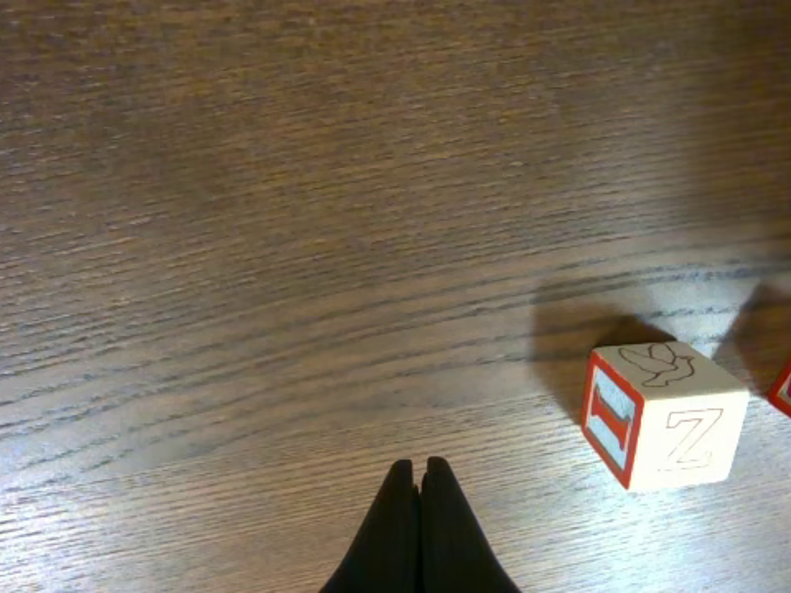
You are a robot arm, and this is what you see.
**Question:** Test: the cube at (663, 414) width greater than 0.02 metres?
**Answer:** Yes

**Question:** I want to know how far the cube at (663, 414) is from the camera.
**Answer:** 0.135 metres

